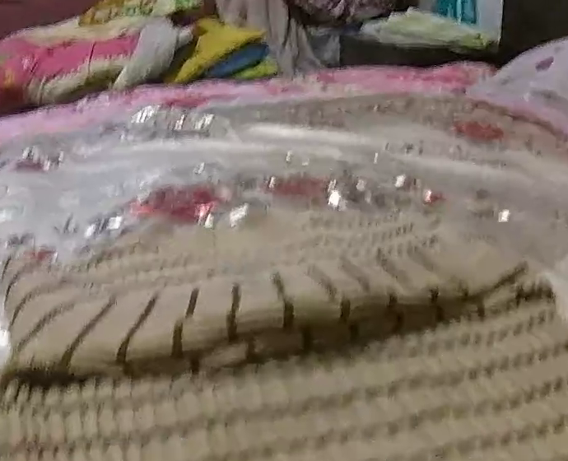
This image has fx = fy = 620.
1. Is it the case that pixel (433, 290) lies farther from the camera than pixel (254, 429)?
yes
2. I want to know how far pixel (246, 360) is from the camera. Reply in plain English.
The camera is separated from pixel (246, 360) by 334 mm.
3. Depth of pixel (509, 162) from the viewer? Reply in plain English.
In this image, the depth of pixel (509, 162) is roughly 843 mm.
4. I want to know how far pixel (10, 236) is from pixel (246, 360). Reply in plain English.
The actual distance between pixel (10, 236) and pixel (246, 360) is close to 343 mm.
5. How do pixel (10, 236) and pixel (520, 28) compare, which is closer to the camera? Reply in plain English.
In the comparison between pixel (10, 236) and pixel (520, 28), the closer to the camera is pixel (10, 236).
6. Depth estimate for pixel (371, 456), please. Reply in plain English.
The camera's distance to pixel (371, 456) comes out to 274 mm.
